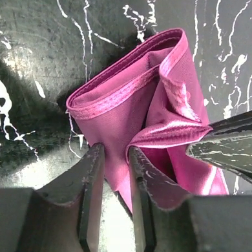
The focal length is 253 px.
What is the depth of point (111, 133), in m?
0.144
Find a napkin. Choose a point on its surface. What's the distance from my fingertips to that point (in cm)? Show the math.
Where the fingertips would meet: at (118, 151), depth ≈ 14.9 cm
Napkin: at (133, 97), depth ≈ 14.2 cm
Forward = object depth − fingertip depth = 14.2 − 14.9 = -0.7 cm
Right of the fingertips ≈ 0.9 cm
Down from the fingertips ≈ -3.1 cm
Total distance = √(forward² + right² + down²) = √((-0.7)² + 0.9² + (-3.1)²) = 3.3 cm
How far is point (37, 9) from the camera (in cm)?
12.7
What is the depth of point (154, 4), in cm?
16.4
